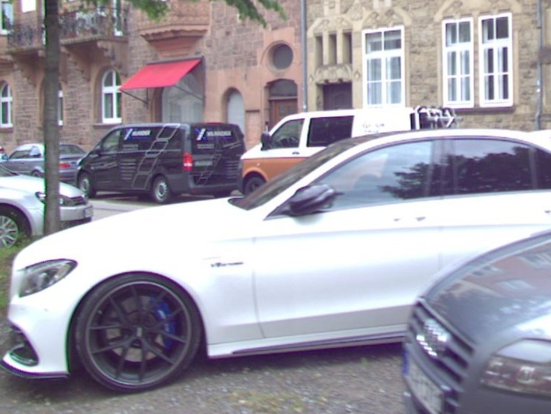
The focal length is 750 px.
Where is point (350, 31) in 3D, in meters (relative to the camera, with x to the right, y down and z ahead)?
(1.94, -4.41, 18.96)

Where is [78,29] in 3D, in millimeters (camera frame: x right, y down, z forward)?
(-6952, -6176, 27428)

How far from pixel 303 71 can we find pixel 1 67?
1695 centimetres

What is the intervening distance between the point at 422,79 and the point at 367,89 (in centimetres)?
185

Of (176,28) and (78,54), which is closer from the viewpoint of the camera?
(176,28)

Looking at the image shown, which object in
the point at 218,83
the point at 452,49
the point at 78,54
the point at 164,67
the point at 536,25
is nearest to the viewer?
the point at 536,25

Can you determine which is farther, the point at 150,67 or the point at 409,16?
the point at 150,67

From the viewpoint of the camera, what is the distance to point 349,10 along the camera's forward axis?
19.0 metres

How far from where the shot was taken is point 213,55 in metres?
23.1

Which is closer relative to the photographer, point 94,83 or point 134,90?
point 134,90

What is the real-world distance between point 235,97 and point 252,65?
144 cm

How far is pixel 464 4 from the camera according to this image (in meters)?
16.5

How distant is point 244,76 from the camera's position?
72.5 ft

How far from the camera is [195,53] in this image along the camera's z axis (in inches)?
931

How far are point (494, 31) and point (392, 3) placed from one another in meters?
3.02

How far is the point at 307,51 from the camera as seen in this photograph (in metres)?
20.2

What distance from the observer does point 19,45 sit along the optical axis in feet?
104

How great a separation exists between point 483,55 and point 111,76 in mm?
17217

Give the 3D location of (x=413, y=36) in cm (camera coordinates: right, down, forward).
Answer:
(334, -400, 1757)

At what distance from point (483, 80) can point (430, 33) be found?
5.97ft

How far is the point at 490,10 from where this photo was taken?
52.5 ft

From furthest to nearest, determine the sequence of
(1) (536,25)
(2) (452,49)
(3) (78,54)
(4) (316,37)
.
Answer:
(3) (78,54) > (4) (316,37) > (2) (452,49) > (1) (536,25)

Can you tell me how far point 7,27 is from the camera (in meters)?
32.4
